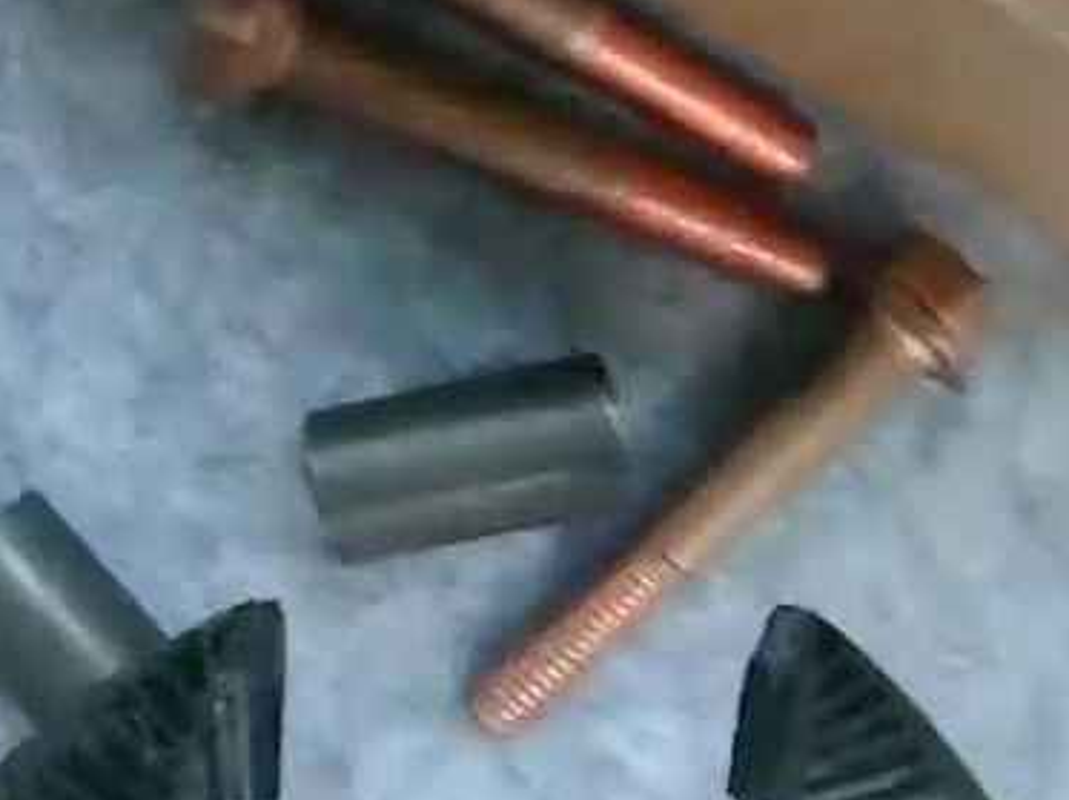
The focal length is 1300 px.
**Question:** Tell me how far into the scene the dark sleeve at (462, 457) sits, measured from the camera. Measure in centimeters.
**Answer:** 13.2 centimeters or so.

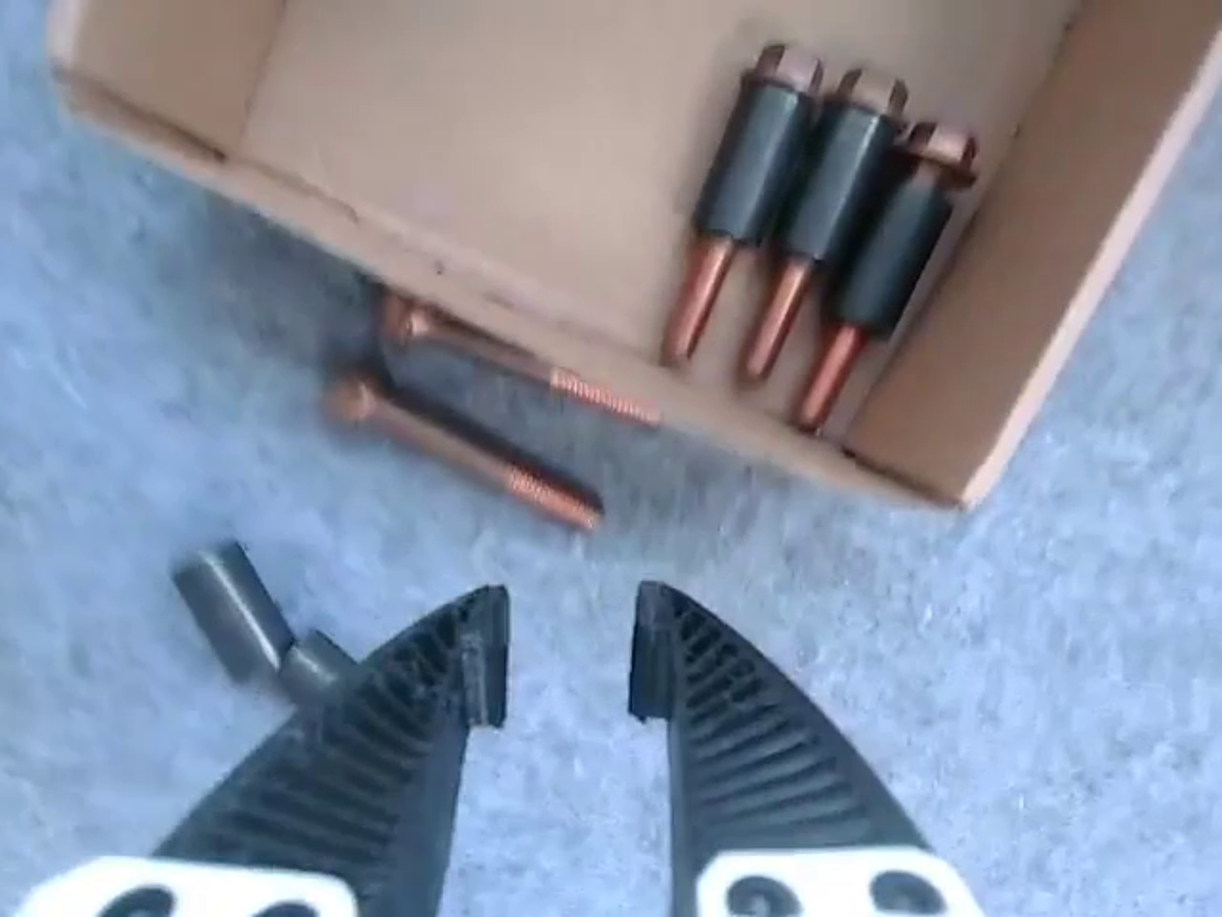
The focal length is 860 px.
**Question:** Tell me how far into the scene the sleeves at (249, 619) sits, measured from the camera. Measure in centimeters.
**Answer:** 22.3 centimeters or so.

